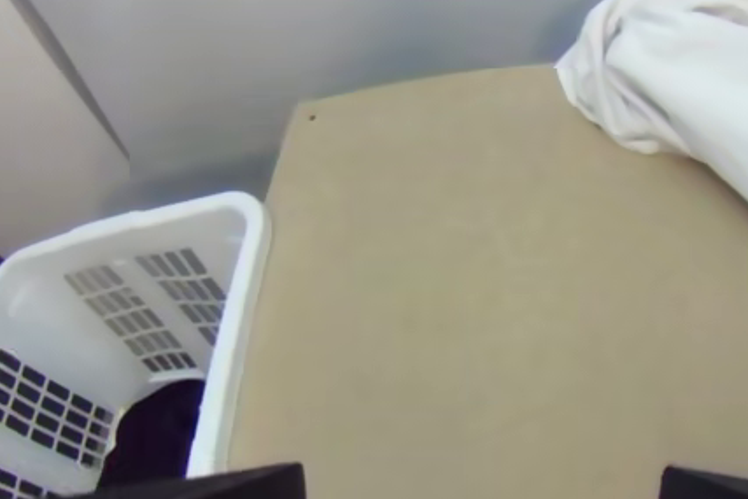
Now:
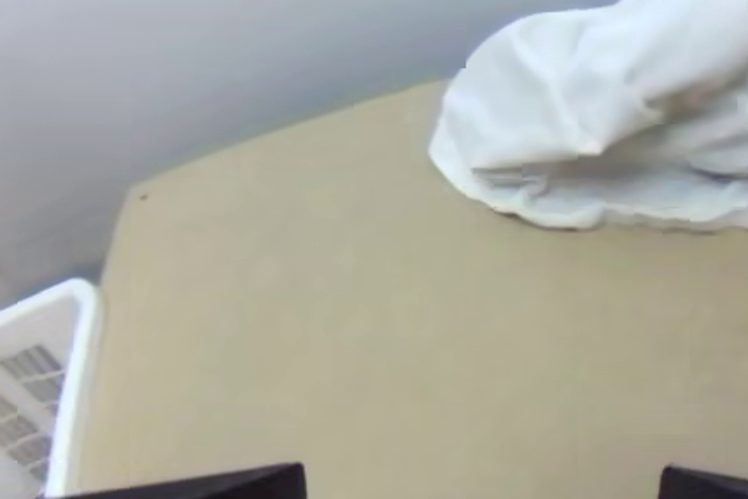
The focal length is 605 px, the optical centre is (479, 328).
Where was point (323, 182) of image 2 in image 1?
[507, 138]
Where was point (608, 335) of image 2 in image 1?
out of view
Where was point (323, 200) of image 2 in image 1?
[508, 157]
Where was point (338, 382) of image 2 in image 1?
[519, 345]
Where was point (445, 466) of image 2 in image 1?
[613, 442]
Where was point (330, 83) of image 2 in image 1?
[506, 28]
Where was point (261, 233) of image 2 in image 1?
[444, 180]
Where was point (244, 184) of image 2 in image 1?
[423, 124]
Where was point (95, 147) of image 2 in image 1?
[252, 55]
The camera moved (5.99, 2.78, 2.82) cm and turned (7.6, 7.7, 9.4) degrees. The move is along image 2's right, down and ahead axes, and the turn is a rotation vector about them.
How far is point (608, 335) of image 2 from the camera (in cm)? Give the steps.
Match in image 1: out of view, so can't triangulate
Depth ~ 32.0 cm
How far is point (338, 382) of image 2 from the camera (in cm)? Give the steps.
Match in image 1: (519, 345)
Lens distortion: small
With the camera's turn undone = (519, 345) rotated by (-7.6, -7.7, -9.4) degrees = (447, 426)
Shift in x = 447 - 338 = 109 px
Pixels from centre = 447 - 479 = -32 px
Depth = (focal length * move right - pixels from centre * move ahead) / shift = (605 * 5.99 - (-32) * 2.82) / 109 = (3623.95 - (-90.24)) / 109 = 3714.19 / 109 = 34.1 cm
